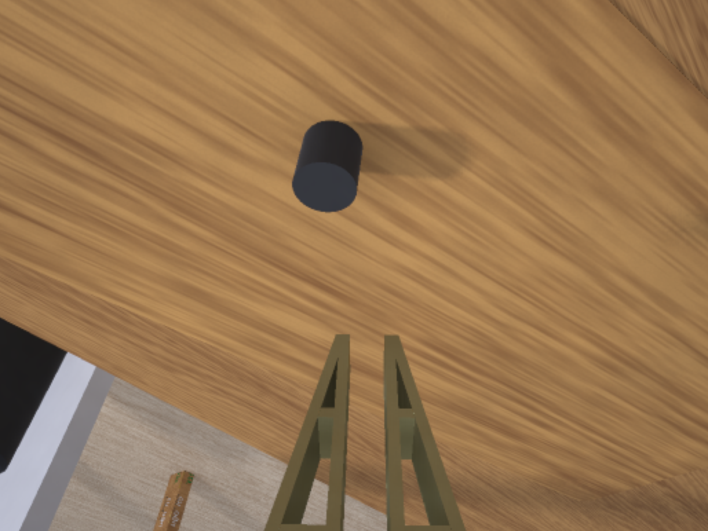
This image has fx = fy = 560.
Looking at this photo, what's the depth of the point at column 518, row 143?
Roughly 18.3cm.

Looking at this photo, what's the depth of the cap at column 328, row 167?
Roughly 16.9cm.

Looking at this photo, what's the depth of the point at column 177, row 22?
Roughly 16.3cm.

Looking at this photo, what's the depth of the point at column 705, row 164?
Roughly 18.1cm.

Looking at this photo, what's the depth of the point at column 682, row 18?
Roughly 14.9cm.

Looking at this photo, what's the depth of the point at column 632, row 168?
Roughly 18.5cm.

